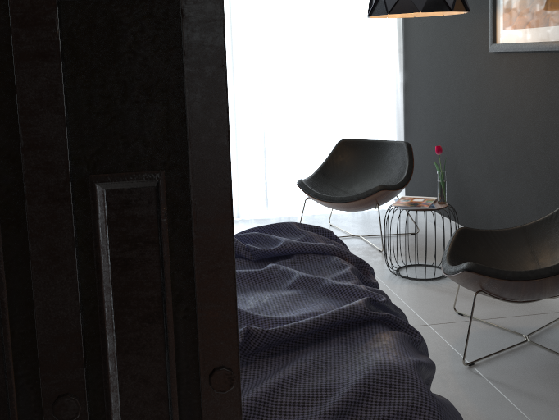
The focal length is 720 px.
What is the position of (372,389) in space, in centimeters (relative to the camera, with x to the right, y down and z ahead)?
(24, 47, 197)

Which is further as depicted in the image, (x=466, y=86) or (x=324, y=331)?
(x=466, y=86)

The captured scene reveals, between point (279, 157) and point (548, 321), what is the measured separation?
2.92 meters

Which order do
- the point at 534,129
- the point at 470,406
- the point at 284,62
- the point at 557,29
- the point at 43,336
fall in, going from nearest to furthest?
the point at 43,336
the point at 470,406
the point at 557,29
the point at 534,129
the point at 284,62

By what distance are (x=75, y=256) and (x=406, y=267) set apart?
12.8ft

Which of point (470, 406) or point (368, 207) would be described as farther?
point (368, 207)

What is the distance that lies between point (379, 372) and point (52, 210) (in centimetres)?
157

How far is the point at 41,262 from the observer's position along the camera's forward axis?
1.85 feet

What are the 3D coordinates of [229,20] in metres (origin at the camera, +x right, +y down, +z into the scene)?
(-0.41, -1.53, 5.77)

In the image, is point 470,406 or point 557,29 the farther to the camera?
point 557,29

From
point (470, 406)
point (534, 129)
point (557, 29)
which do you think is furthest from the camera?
point (534, 129)

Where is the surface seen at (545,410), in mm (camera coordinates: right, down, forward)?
(1004, 753, 2839)

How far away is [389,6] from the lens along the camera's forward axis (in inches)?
158

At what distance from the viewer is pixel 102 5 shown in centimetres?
55

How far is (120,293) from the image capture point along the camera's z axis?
2.03ft

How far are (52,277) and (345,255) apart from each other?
2334mm

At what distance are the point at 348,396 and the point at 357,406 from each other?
4 cm

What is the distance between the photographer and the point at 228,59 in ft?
19.3

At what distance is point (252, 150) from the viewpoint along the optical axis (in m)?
6.04

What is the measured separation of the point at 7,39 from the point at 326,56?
564cm

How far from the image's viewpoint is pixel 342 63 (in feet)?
19.8

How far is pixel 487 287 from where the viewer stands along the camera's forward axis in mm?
3157

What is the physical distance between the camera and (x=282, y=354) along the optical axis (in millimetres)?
2176
